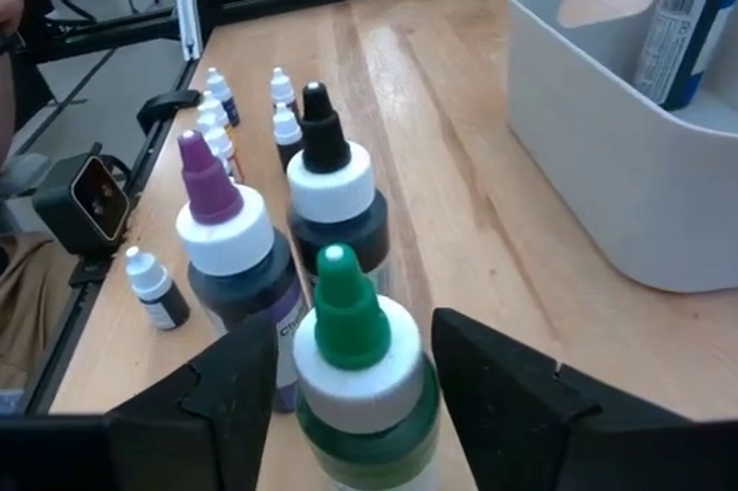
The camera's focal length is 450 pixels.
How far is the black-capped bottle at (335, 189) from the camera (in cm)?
14.5
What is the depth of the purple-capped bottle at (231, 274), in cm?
14.1
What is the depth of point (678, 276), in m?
0.182
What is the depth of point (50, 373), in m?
0.225
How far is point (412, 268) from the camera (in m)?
0.232
